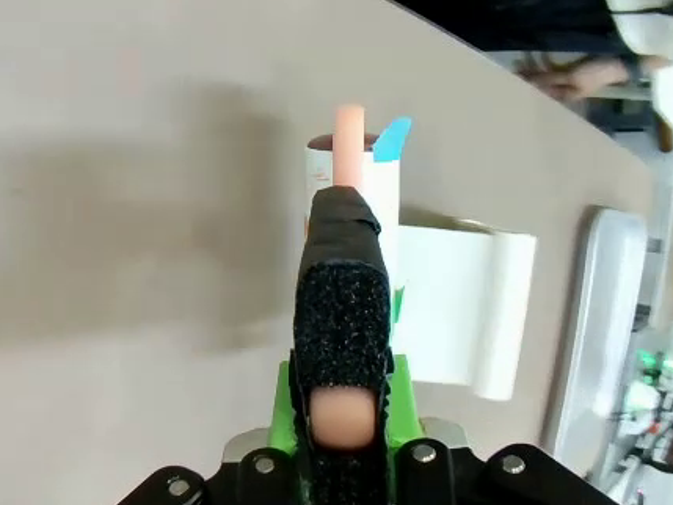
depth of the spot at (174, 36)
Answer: roughly 24.3cm
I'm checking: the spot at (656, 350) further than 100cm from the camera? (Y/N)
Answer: Y
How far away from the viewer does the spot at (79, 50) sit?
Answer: roughly 21.1cm
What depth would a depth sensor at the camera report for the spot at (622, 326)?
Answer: roughly 91.4cm
